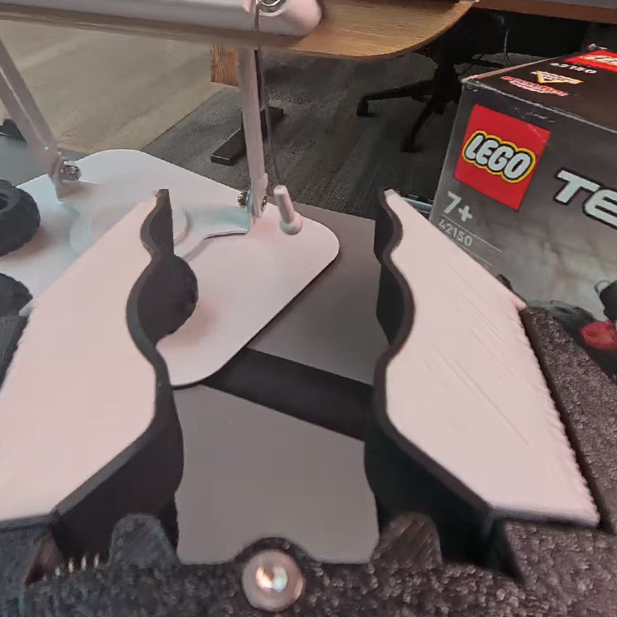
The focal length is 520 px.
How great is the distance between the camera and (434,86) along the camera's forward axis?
2064 millimetres

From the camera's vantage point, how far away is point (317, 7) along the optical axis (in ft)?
0.590

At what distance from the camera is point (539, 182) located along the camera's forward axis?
17.6 centimetres

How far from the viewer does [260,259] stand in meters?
0.319

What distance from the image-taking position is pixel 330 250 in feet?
1.088

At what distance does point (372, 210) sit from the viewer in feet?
5.525

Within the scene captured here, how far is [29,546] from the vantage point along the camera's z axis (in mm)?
60

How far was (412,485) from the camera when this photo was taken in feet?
0.246

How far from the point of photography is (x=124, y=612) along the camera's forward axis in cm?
5.2
